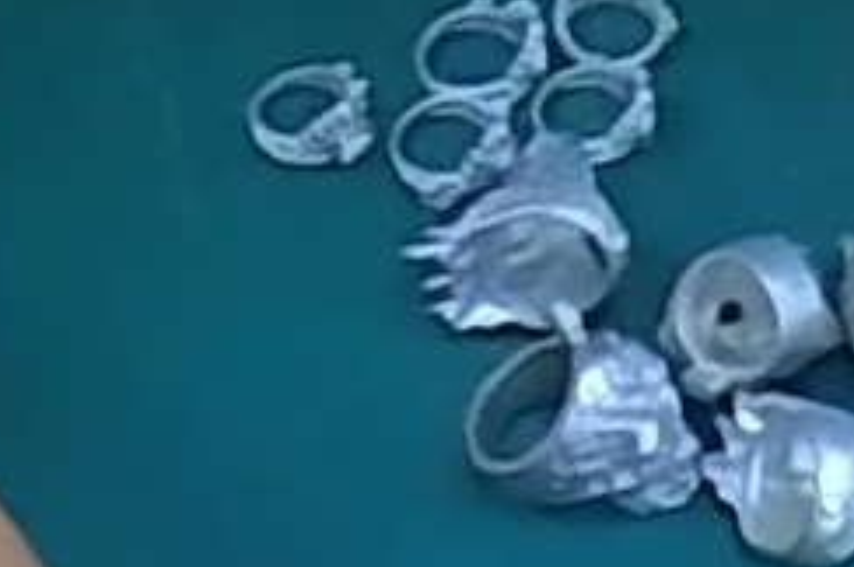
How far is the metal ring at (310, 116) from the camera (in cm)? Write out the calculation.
Opposite edges: (245, 115), (372, 115)
True span: about 2.3 cm
Span in pixels = 372 - 245 = 127 px
Focal length: about 2160 px
Depth = focal length * true span / span in pixels = 2160 * 2.3 / 127 = 39.1 cm
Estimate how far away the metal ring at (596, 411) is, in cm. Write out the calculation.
Opposite edges: (463, 441), (699, 441)
True span: about 3.7 cm
Span in pixels = 699 - 463 = 236 px
Depth = focal length * true span / span in pixels = 2160 * 3.7 / 236 = 33.9 cm
